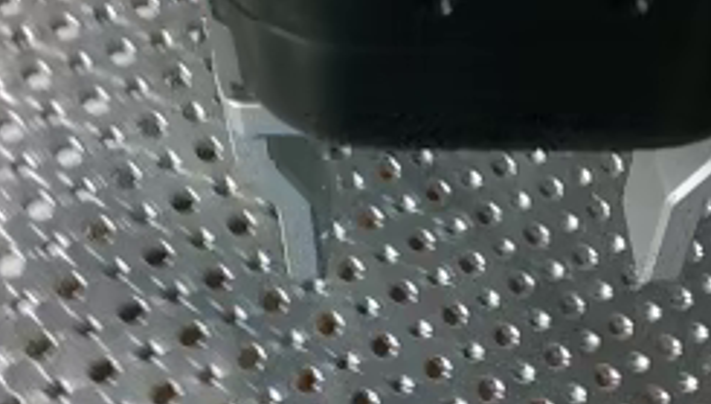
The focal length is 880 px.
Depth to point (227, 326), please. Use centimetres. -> 29.3 cm.
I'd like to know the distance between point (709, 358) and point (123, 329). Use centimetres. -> 20.9 cm.
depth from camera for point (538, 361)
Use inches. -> 12.1 in.
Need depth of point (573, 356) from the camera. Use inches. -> 12.3 in.
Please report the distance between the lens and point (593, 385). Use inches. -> 12.2 in.
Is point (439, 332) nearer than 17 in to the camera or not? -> Yes.
